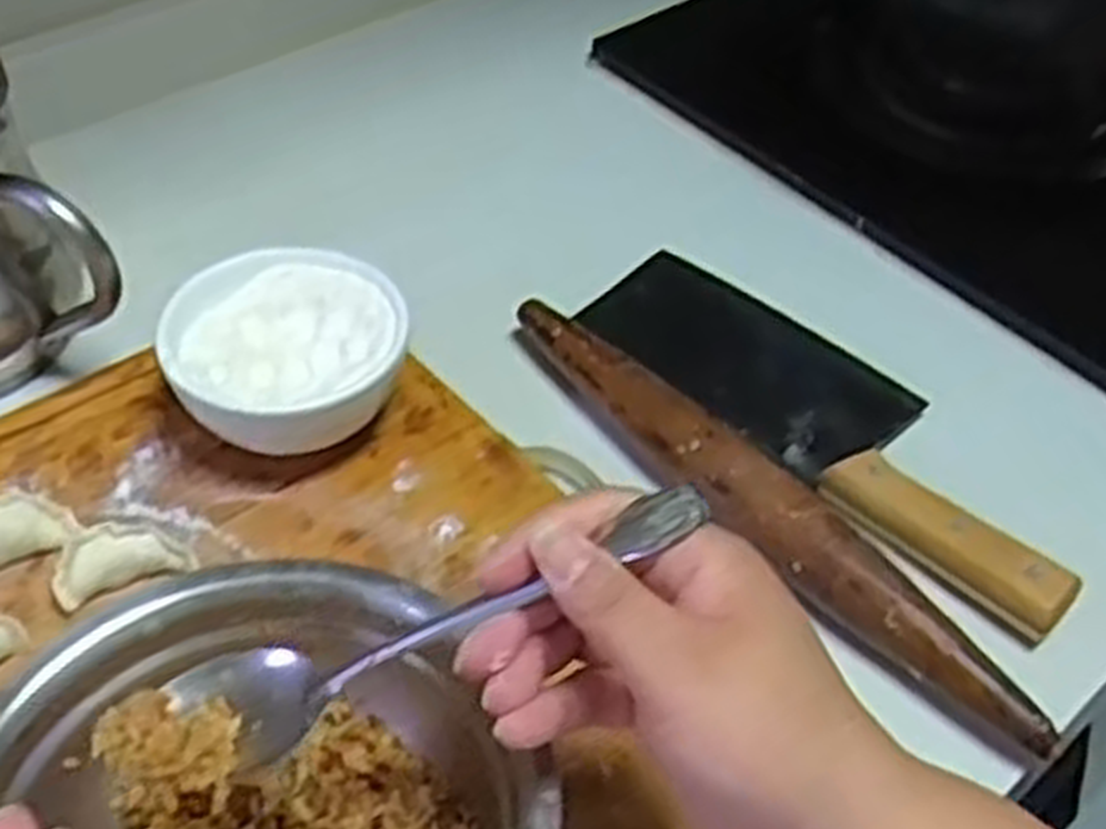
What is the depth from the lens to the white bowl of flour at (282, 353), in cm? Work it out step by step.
Opposite edges: (154, 349), (408, 349)
Actual size across the line of sight ≈ 10.6 cm
Size in the image = 408 − 154 = 254 px
Focal length ≈ 1290 px
Distance = focal length × actual size ÷ size in the image = 1290 × 10.6 ÷ 254 = 53.8 cm
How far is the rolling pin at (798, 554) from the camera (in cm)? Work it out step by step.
Opposite edges: (522, 302), (1050, 755)
Actual size across the line of sight ≈ 29.9 cm
Size in the image = √((1050 − 522)² + (755 − 302)²) = 696 px
Distance = focal length × actual size ÷ size in the image = 1290 × 29.9 ÷ 696 = 55.4 cm
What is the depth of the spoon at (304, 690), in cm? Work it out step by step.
Opposite edges: (179, 705), (707, 503)
Actual size across the line of sight ≈ 15.8 cm
Size in the image = √((707 − 179)² + (705 − 503)²) = 565 px
Distance = focal length × actual size ÷ size in the image = 1290 × 15.8 ÷ 565 = 36.1 cm
